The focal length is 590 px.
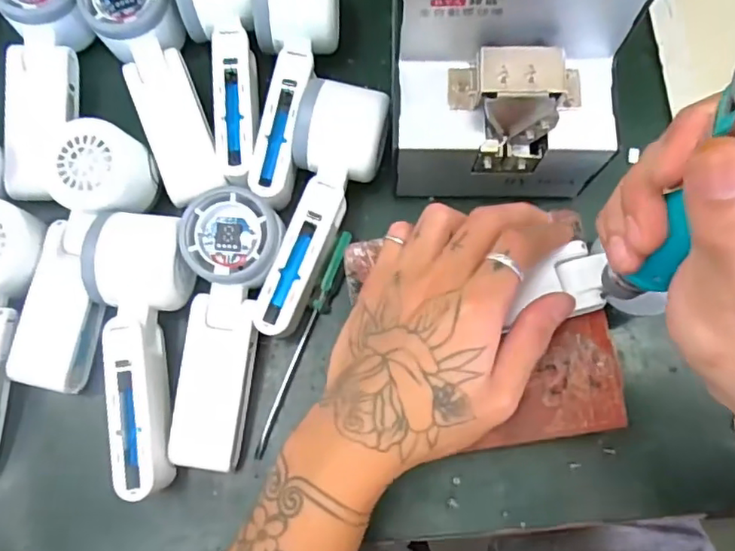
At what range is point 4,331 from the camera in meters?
0.357

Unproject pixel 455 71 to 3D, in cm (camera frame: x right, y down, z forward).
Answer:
(5.0, -11.6, 33.5)

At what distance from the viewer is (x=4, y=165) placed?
38.9cm

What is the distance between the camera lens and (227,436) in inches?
13.76

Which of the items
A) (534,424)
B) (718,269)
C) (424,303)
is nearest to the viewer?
(718,269)

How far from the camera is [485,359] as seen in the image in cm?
28.0

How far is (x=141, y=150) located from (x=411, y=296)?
0.209 meters

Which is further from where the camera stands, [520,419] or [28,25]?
[28,25]

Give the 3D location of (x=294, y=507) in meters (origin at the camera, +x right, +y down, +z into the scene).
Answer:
(-0.035, 0.112, 0.284)

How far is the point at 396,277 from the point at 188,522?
204mm

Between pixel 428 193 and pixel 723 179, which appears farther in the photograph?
pixel 428 193

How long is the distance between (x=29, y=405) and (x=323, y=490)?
22.3 centimetres

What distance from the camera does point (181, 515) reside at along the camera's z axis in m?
0.364

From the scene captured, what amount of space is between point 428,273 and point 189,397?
0.165m

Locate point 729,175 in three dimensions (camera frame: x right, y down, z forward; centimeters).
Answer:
(10.6, -2.9, 17.3)

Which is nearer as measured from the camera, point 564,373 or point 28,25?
point 564,373

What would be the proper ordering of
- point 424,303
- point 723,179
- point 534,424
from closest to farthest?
point 723,179 < point 424,303 < point 534,424

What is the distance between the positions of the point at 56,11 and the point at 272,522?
35.4 centimetres

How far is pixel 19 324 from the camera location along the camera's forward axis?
362 mm

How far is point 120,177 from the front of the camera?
362 millimetres

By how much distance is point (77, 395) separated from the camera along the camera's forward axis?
14.73 inches

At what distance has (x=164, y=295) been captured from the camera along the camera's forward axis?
1.181 feet

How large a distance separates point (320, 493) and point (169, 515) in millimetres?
137
